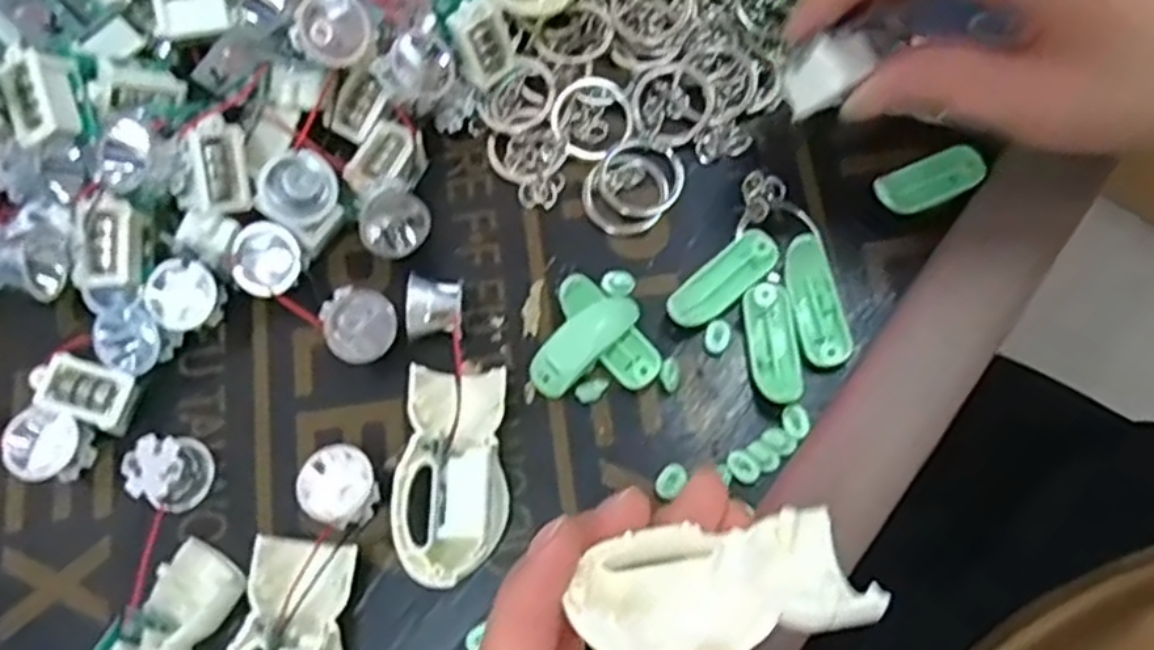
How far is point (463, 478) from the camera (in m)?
0.254
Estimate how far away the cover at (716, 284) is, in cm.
28.2
